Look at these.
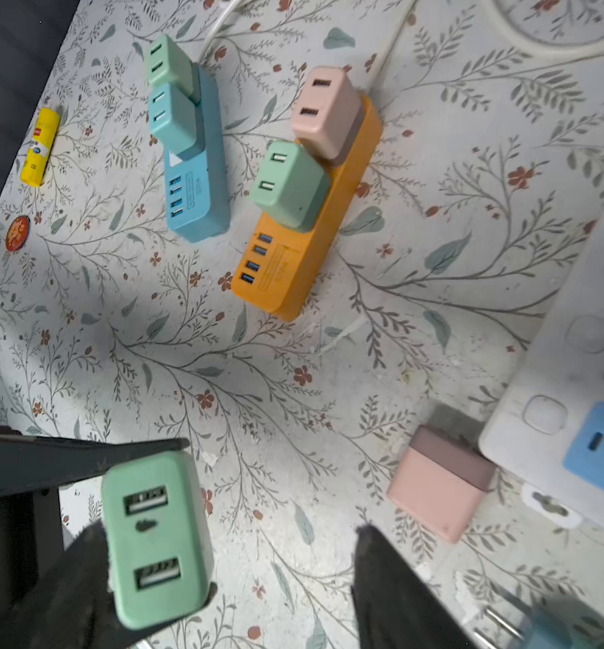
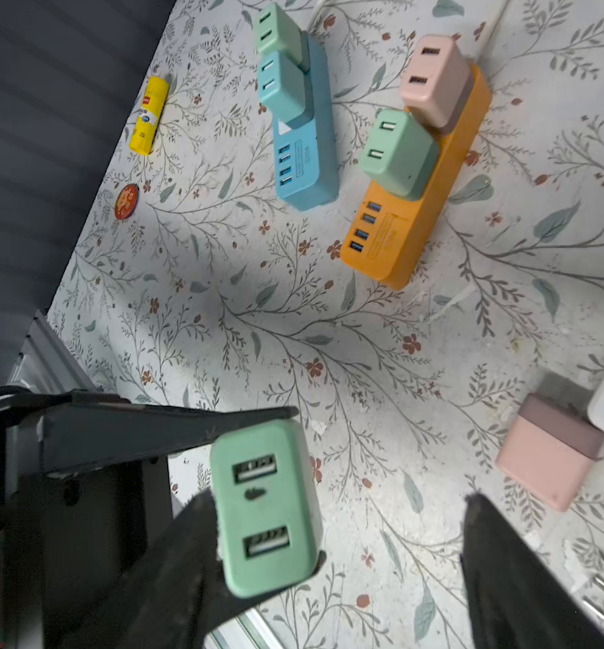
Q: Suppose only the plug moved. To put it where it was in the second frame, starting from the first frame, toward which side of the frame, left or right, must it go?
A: right
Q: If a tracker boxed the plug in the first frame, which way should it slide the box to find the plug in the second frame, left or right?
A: right
